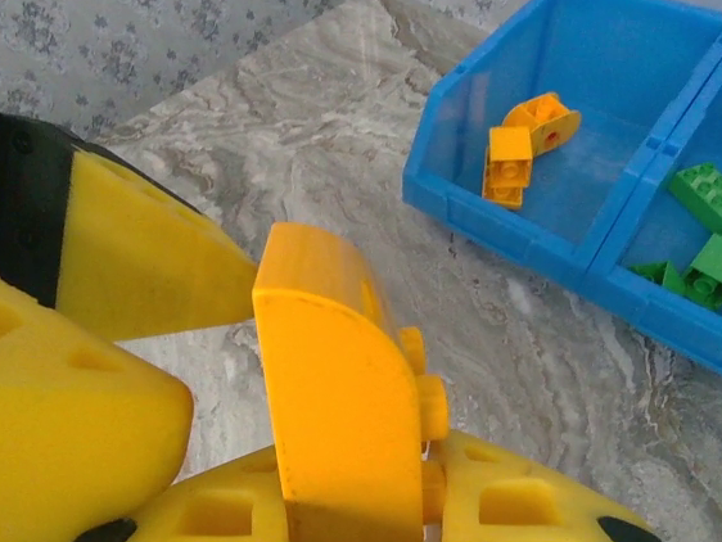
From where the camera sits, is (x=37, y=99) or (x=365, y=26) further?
(x=365, y=26)

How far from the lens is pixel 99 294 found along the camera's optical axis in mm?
140

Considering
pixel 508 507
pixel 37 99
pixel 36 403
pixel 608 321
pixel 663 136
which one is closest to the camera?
pixel 36 403

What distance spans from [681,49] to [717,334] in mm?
250

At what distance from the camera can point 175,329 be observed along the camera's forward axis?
143 millimetres

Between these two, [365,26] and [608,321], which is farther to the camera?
[365,26]

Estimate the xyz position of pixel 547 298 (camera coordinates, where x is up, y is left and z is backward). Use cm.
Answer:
(-2.1, -14.3, -38.3)

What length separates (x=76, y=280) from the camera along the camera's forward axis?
139mm

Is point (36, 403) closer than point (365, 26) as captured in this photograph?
Yes

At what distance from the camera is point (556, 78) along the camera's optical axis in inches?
19.42

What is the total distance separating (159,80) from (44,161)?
537 millimetres

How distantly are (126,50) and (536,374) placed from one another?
54.2 cm

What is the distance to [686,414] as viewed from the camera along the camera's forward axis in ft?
1.068

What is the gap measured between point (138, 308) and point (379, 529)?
100mm

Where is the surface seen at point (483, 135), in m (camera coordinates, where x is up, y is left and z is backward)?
(0.122, -0.111, -0.453)

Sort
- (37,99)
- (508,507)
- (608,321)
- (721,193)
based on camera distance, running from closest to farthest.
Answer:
(508,507)
(608,321)
(721,193)
(37,99)

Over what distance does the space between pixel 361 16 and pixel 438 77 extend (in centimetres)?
16.3

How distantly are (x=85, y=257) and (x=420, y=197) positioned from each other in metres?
0.290

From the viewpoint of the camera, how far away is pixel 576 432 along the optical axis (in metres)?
0.325

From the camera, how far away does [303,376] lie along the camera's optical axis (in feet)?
0.200

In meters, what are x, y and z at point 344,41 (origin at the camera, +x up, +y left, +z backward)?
(0.277, 0.019, -0.605)

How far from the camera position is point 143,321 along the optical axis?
0.465 feet

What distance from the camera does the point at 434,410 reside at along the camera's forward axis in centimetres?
6.9
